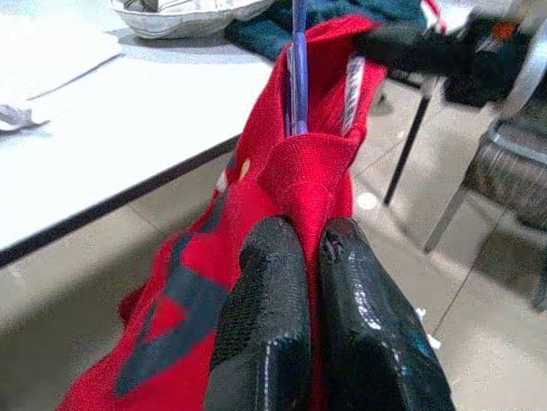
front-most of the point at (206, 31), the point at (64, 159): point at (64, 159)
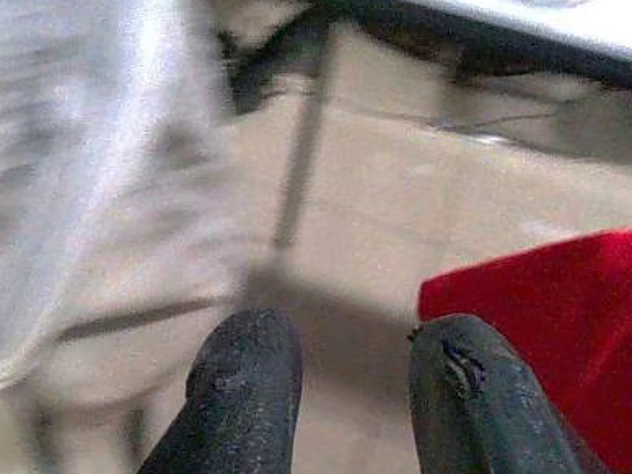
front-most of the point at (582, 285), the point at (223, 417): point at (223, 417)
